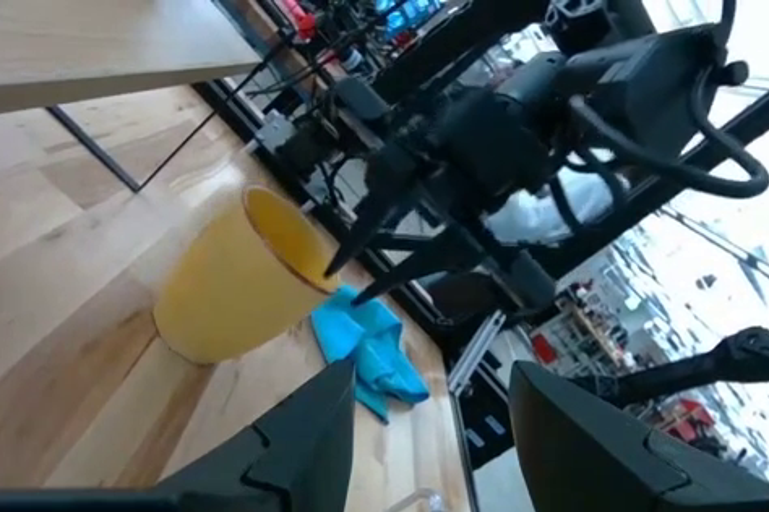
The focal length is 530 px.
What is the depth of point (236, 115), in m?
0.724
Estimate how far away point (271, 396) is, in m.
0.400
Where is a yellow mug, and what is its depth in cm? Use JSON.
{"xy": [247, 285], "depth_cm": 29.0}
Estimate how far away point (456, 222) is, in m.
0.319
